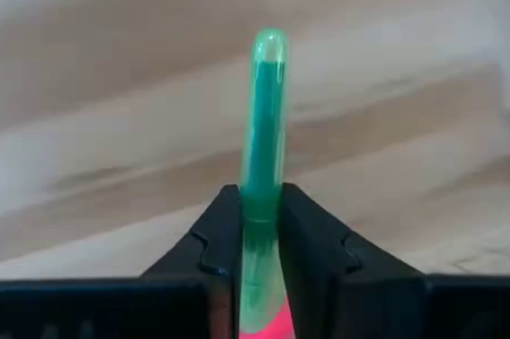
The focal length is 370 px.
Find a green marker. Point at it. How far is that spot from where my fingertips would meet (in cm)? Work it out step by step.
Where the fingertips would meet: pixel (260, 200), depth ≈ 10.9 cm
Green marker: pixel (261, 183), depth ≈ 9.6 cm
Forward = object depth - fingertip depth = 9.6 - 10.9 = -1.3 cm
Right of the fingertips ≈ -0.1 cm
Down from the fingertips ≈ -0.7 cm
Total distance = √(forward² + right² + down²) = √((-1.3)² + (-0.1)² + (-0.7)²) = 1.5 cm
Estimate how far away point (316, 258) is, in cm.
6.6
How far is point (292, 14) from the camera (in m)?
0.115
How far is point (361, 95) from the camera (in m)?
0.123
